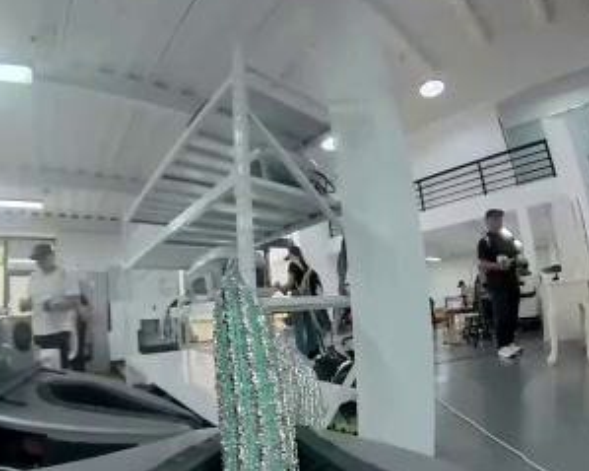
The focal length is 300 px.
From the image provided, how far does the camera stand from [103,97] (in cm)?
206.9

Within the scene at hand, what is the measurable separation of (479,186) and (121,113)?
6408 millimetres

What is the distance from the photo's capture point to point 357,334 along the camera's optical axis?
107.9 centimetres

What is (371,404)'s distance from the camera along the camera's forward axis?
99.9cm

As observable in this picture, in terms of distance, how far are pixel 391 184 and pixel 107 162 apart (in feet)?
11.613

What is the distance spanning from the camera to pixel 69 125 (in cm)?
254.0

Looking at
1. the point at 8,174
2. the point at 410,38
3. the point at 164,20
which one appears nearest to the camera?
the point at 164,20

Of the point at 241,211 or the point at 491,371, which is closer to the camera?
the point at 241,211

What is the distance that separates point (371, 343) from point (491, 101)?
7.260 meters

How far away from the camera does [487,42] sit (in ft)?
14.845

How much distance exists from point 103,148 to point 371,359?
353.4 centimetres

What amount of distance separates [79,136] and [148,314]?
3.503 meters

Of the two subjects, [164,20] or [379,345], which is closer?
[379,345]

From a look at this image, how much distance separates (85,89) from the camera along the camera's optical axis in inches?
75.83

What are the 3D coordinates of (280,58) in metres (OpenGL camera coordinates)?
(-0.085, 1.357, -2.163)

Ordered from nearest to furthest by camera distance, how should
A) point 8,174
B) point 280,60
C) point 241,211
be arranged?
point 241,211, point 280,60, point 8,174

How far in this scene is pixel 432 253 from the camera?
6668 mm

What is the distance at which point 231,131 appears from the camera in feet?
4.621

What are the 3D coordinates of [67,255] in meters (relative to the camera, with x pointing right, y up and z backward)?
(-3.927, -0.222, -4.350)

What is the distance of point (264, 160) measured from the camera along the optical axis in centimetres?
122.5

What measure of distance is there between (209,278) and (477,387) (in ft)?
7.246

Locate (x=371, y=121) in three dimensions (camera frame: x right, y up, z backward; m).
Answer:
(0.314, 0.469, -1.201)

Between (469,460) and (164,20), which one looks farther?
(164,20)
